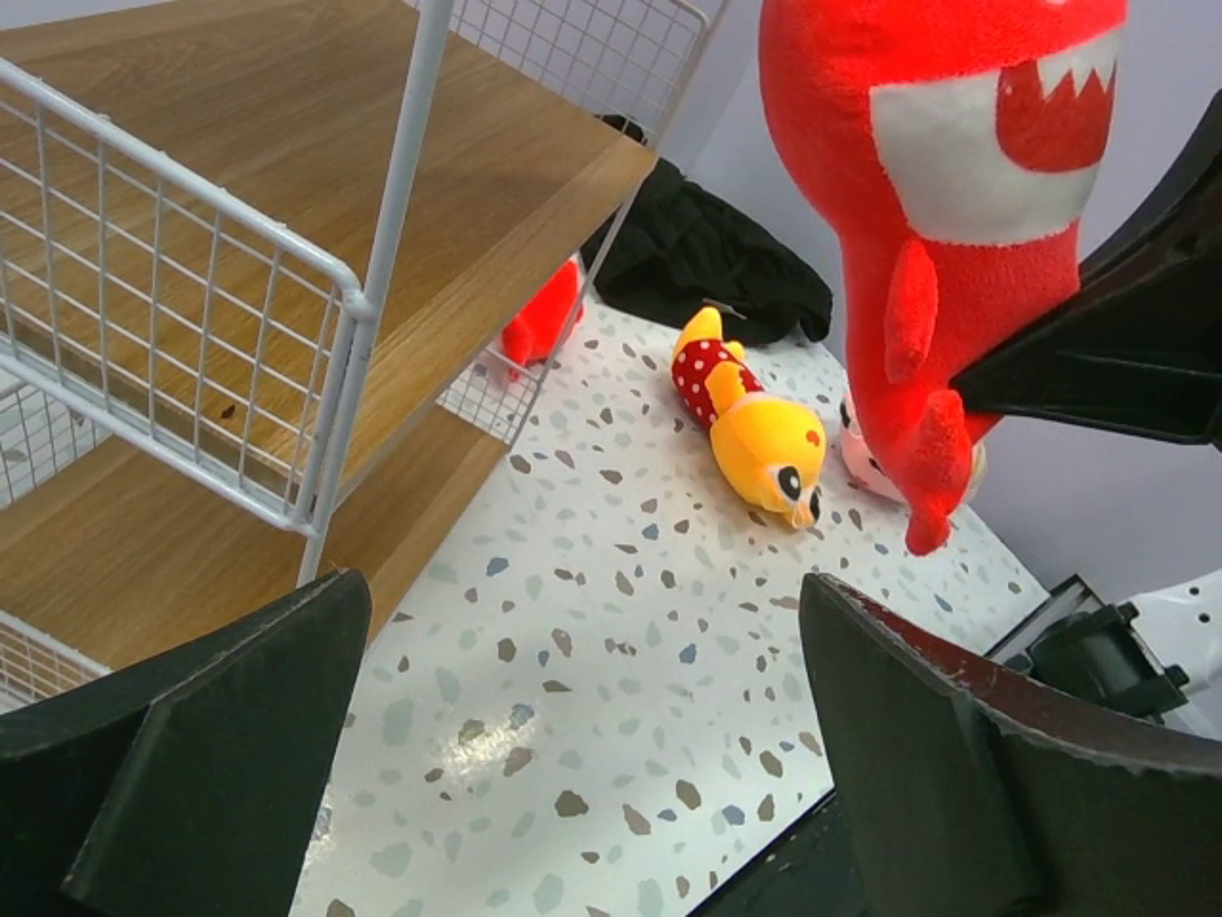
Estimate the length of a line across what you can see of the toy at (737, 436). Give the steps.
Real size ≈ 7.1 cm
Edge pixels: (715, 457), (778, 398)
Apparent size = sqrt((778 - 715)^2 + (457 - 398)^2) = 86 px
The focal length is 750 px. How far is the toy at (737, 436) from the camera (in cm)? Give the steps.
Depth = focal length * real size / apparent size = 750 * 7.1 / 86 = 61.9 cm
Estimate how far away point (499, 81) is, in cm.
37.1
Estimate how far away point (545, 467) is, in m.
0.57
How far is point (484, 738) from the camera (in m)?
0.42
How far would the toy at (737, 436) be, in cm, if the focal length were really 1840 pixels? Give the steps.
Depth = focal length * real size / apparent size = 1840 * 7.1 / 86 = 151.9 cm
